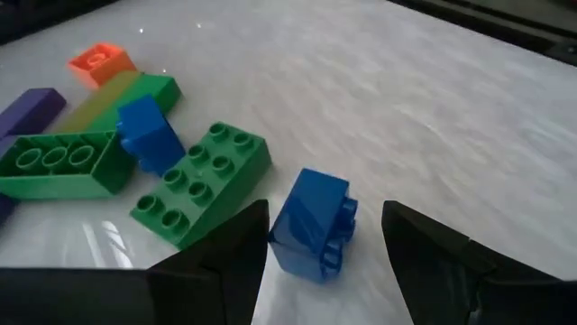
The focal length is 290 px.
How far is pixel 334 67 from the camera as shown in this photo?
0.209 meters

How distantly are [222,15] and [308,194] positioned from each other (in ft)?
0.805

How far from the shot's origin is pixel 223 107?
197 millimetres

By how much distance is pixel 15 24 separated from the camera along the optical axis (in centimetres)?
30.6

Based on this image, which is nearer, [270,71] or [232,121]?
[232,121]

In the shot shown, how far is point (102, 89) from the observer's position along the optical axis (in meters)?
0.202

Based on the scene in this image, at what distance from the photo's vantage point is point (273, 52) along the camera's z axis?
231 mm

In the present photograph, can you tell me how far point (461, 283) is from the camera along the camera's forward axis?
0.061 meters

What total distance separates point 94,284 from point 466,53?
0.236m

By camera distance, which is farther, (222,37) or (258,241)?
(222,37)

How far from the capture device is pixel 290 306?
11.5 cm

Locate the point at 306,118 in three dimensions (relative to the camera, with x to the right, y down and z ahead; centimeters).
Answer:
(0.9, -2.9, 18.0)

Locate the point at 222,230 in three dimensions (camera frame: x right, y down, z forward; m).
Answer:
(-0.019, 0.018, 0.079)

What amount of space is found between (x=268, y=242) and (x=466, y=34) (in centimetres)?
21.3

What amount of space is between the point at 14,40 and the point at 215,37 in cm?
23.4

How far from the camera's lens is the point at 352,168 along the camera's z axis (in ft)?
0.501

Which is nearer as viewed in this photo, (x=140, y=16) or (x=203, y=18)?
(x=203, y=18)

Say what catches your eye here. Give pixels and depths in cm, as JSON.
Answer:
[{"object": "small blue block", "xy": [311, 227], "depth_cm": 10.3}, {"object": "long green block", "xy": [200, 183], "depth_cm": 13.1}]
